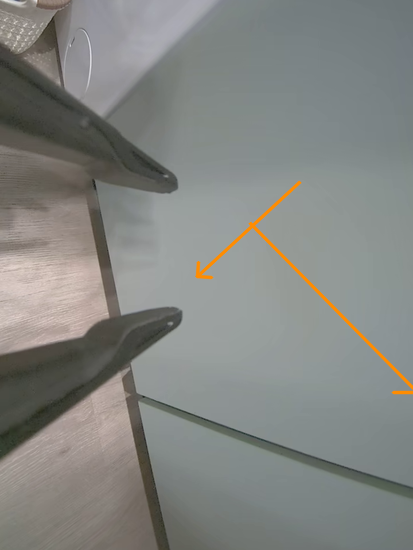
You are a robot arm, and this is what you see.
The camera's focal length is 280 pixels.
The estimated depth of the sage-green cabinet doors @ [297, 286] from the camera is twenty-three centimetres.
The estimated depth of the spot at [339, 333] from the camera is twenty-two centimetres.
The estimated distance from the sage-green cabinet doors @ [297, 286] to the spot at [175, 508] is forty-three centimetres.
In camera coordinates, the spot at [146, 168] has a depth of nine centimetres.
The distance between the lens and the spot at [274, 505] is thirty-one centimetres.
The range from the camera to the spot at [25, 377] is six centimetres.
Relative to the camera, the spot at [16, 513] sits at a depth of forty-one centimetres.
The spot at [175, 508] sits forty-five centimetres from the camera.
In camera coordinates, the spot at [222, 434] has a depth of thirty-four centimetres.
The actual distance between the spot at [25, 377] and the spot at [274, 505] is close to thirty-four centimetres.
